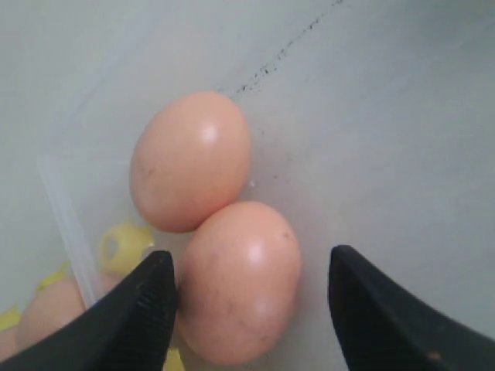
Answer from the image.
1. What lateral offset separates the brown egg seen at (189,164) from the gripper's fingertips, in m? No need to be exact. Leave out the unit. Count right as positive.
-0.02
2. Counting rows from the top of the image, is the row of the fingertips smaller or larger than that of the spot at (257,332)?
smaller
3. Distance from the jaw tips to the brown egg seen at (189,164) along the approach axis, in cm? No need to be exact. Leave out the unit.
2
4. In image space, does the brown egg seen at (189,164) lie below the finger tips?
no
